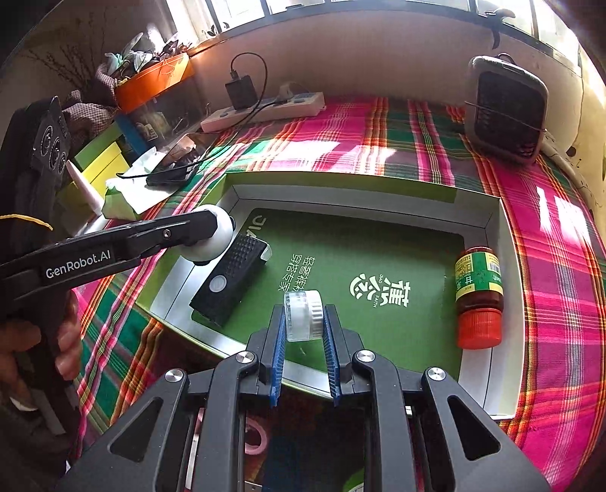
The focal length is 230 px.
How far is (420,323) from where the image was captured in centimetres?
12.6

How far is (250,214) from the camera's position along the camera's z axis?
0.215m

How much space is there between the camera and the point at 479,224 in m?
0.144

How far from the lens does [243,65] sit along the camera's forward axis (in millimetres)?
403

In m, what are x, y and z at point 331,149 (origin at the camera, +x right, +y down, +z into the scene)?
(0.036, -0.127, 0.262)

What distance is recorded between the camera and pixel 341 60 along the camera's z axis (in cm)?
34.0

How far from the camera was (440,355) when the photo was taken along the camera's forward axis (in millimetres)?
110

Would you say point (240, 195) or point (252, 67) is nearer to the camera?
point (240, 195)

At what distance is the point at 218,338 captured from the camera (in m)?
0.147

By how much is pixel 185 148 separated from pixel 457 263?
1.346 feet

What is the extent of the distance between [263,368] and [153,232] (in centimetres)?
8.7

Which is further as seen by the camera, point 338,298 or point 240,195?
point 240,195

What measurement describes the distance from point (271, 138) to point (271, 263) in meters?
0.228

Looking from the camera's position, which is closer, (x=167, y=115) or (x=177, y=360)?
(x=177, y=360)

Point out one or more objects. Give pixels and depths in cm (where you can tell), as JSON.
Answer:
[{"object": "small jar", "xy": [303, 316], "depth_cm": 11.5}, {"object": "black block", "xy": [231, 280], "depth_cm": 14.7}, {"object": "bottle", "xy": [479, 295], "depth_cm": 9.7}, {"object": "small heater", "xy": [508, 110]}, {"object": "box", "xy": [341, 186], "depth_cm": 17.8}]

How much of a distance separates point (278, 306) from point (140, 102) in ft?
1.917

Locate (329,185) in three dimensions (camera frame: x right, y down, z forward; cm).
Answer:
(2.2, -5.5, 18.1)

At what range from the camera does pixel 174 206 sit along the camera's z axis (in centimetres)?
26.6
